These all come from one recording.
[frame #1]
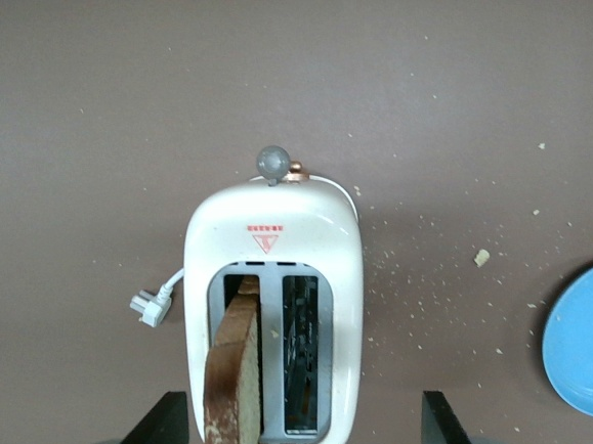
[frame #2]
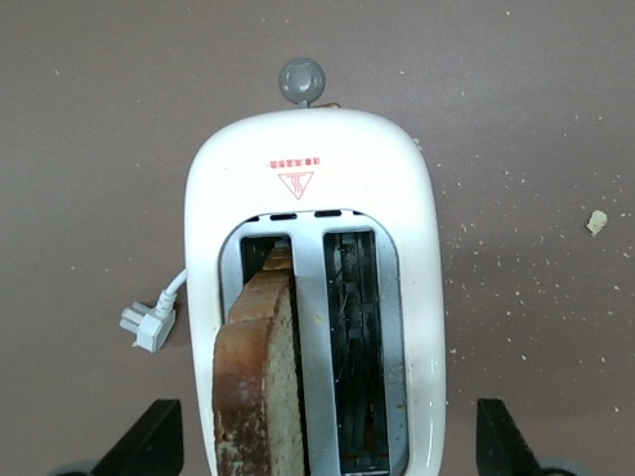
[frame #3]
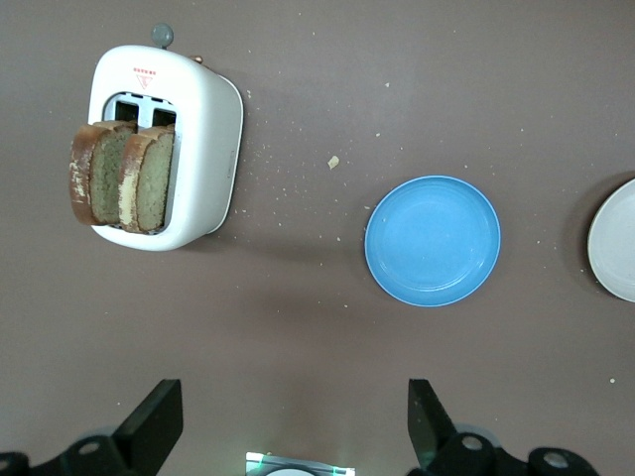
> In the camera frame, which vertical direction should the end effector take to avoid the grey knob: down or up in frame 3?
down
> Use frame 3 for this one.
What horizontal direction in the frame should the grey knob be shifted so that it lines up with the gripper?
right
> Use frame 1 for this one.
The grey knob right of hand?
No
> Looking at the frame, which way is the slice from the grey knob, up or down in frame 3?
down
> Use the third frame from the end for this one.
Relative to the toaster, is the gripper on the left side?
No
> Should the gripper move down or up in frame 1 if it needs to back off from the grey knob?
down
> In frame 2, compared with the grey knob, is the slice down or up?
down
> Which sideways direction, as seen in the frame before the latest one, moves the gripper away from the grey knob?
right
